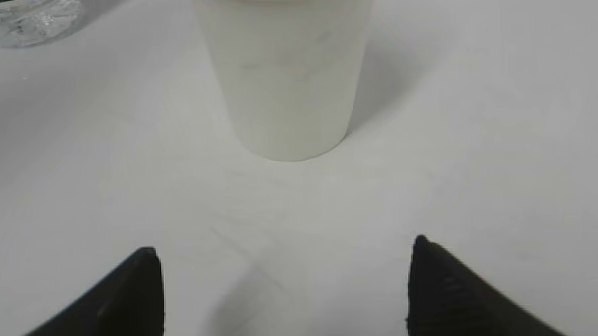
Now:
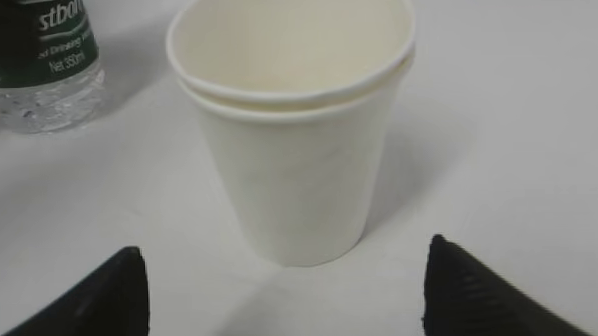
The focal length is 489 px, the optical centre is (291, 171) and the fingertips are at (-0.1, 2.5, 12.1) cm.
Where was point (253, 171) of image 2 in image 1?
[247, 58]
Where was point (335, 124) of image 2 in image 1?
[327, 2]
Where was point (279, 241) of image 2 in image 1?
[270, 135]
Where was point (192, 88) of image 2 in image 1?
out of view
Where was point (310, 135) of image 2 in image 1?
[303, 14]
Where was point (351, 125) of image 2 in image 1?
[341, 5]
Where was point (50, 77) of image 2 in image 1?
out of view
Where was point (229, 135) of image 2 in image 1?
[225, 17]
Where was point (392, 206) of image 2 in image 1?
[374, 108]
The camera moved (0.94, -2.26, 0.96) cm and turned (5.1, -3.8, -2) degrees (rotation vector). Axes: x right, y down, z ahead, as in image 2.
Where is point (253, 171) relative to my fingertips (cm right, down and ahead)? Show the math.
In image 1: (247, 58)
Lens distortion: small
With the camera's turn undone = (247, 58) rotated by (-5.1, 3.8, 2) degrees = (283, 102)
Parallax in y = 102 - 171 = -69 px
Pixels from centre = 102 - 171 = -69 px
Depth = (focal length · move down - pixels from centre · move ahead) / parallax = (489 · (-2.26) - (-69) · 0.96) / (-69) = (-1105.14 - (-66.24)) / (-69) = -1038.9 / (-69) = 15.1 cm
Right of the camera = (x - centre x) · depth / focal length = (253 - 291) · 15.1 / 489 = -1.2 cm
Down from the camera = (y - centre y) · depth / focal length = (171 - 171) · 15.1 / 489 = 0.0 cm
Offset = (right, down, depth) - fingertips = (-1.2, 0.0, 15.1) - (-0.1, 2.5, 12.1) = (-1.1, -2.5, 3.0) cm
Between the fingers? no
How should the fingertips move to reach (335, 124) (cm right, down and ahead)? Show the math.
In image 1: (327, 2)
Lens distortion: small
With the camera's turn undone = (327, 2) rotated by (-5.1, 3.8, 2) degrees = (363, 50)
Parallax in y = 50 - 124 = -74 px
Pixels from centre = 50 - 171 = -121 px
Depth = (focal length · move down - pixels from centre · move ahead) / parallax = (489 · (-2.26) - (-121) · 0.96) / (-74) = (-1105.14 - (-116.16)) / (-74) = -988.98 / (-74) = 13.4 cm
Right of the camera = (x - centre x) · depth / focal length = (335 - 291) · 13.4 / 489 = 1.2 cm
Down from the camera = (y - centre y) · depth / focal length = (124 - 171) · 13.4 / 489 = -1.3 cm
Offset = (right, down, depth) - fingertips = (1.2, -1.3, 13.4) - (-0.1, 2.5, 12.1) = (1.3, -3.8, 1.3) cm
Between the fingers? no
